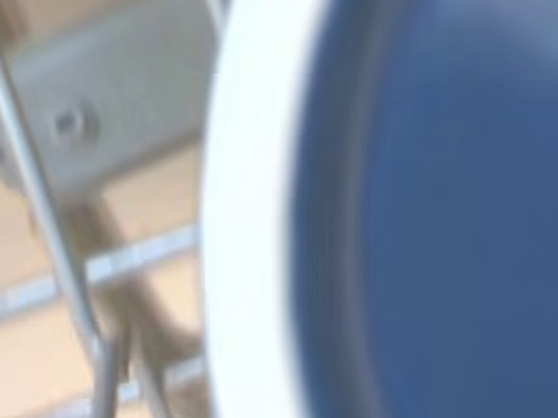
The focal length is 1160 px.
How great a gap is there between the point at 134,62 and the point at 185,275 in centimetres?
24.9

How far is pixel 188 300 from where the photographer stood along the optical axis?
457mm

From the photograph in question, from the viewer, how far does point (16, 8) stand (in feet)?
1.372

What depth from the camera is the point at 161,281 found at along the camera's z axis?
45.4cm

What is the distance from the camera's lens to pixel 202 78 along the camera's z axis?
21.2cm

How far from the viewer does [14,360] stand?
16.54 inches

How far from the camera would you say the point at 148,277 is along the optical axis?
453mm

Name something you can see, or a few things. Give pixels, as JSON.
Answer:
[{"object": "dishwasher", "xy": [35, 310]}]

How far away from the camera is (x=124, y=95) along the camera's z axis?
21.1 centimetres

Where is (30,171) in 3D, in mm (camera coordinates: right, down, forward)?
(-36, -5, 168)

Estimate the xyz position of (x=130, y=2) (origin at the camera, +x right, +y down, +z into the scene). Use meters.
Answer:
(-0.026, -0.036, 0.208)

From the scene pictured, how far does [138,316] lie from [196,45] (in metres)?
0.251

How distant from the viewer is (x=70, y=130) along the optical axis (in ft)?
0.694
